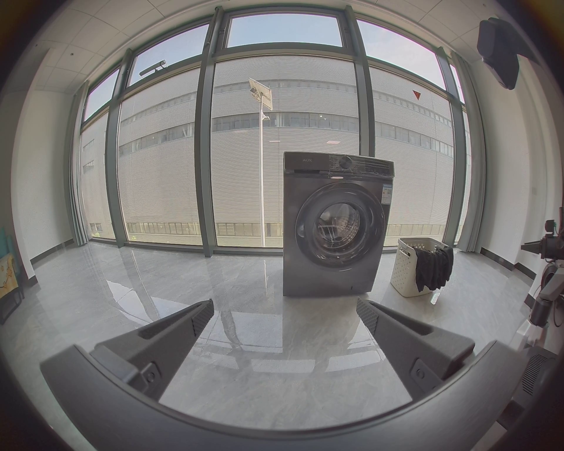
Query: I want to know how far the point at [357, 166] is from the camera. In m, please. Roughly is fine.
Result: Around 0.67 meters
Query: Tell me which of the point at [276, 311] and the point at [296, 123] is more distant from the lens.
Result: The point at [296, 123]
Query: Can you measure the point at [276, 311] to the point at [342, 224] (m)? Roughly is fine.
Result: Around 0.61 meters
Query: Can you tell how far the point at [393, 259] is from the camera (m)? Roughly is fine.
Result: Around 1.32 meters
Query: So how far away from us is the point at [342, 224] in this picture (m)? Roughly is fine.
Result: Around 0.78 meters
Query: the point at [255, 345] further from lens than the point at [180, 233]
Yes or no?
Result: No
